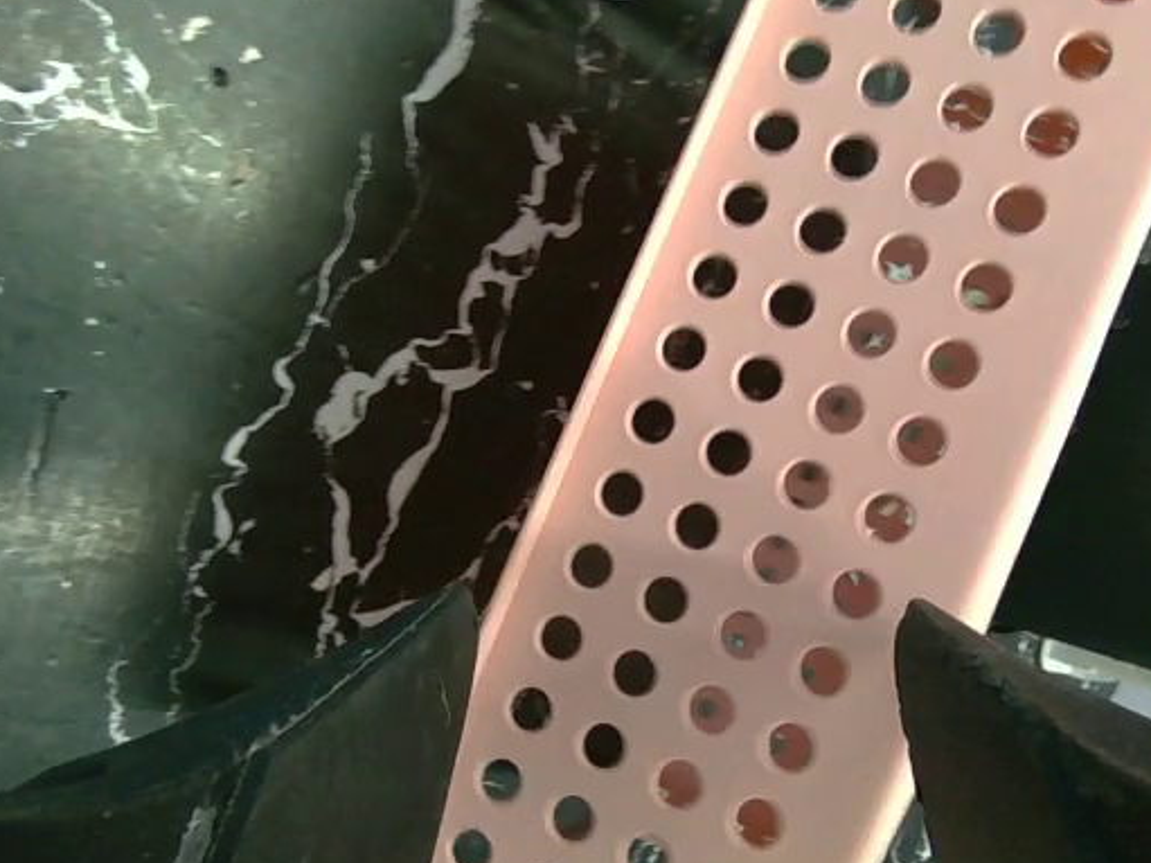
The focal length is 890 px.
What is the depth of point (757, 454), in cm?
18.3
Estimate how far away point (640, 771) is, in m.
0.183
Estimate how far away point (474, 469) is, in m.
0.270
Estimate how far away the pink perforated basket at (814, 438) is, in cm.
18.2
